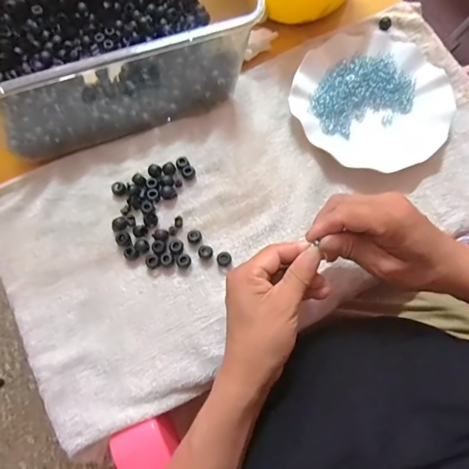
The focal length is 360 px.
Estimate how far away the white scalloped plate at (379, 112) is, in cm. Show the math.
Edges: (288, 103), (456, 103)
Physical size ≈ 20.2 cm
Size in the image = 456 - 288 = 168 px
Depth = focal length × physical size / size in the image = 360 × 20.2 / 168 = 43.3 cm
